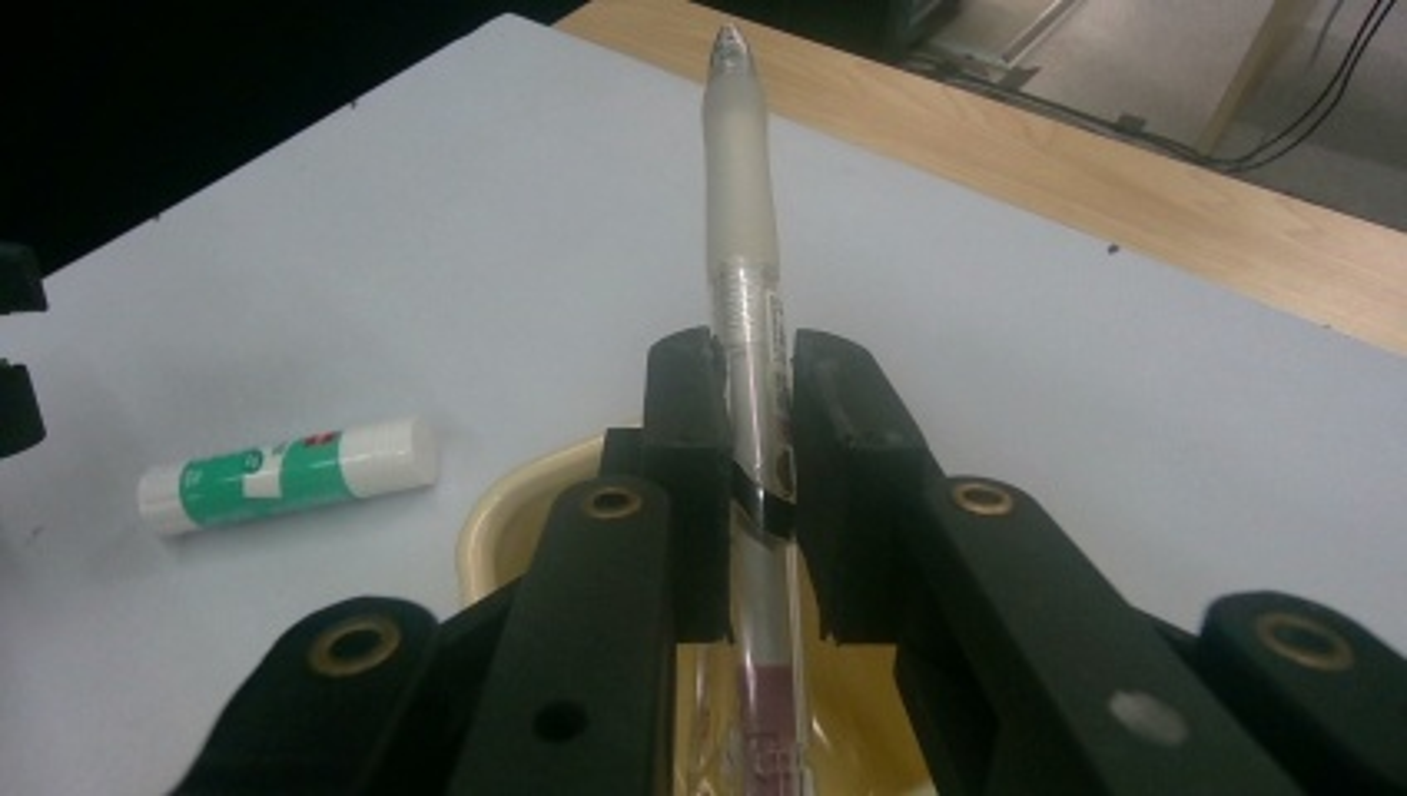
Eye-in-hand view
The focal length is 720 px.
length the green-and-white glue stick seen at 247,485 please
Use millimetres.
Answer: About 99 mm, I think.
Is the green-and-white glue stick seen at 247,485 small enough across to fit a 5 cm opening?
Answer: yes
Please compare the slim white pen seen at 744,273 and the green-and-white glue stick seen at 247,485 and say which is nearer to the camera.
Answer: Looks like the slim white pen.
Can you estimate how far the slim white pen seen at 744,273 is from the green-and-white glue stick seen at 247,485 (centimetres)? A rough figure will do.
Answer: That's roughly 22 cm.
